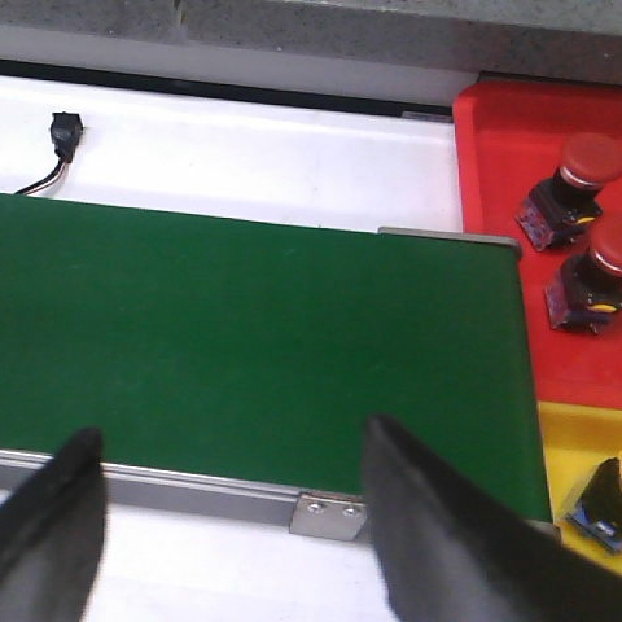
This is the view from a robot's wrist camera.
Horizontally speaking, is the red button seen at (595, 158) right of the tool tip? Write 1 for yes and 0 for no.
1
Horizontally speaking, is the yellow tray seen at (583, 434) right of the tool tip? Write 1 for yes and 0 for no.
1
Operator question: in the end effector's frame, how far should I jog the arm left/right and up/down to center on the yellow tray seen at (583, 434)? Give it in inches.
The alignment correction needed for the yellow tray seen at (583, 434) in the gripper's frame is 7.5 in right and 4.8 in down.
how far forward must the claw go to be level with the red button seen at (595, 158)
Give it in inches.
Looks like 11.1 in.
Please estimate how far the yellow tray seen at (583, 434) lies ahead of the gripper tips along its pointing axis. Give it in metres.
Estimated 0.205 m.
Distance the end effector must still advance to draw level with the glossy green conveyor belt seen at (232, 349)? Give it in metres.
The glossy green conveyor belt seen at (232, 349): 0.191 m.
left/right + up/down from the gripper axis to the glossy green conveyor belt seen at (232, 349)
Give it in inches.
The sideways and vertical offset from the gripper's axis to the glossy green conveyor belt seen at (232, 349) is 0.1 in left and 2.6 in down.
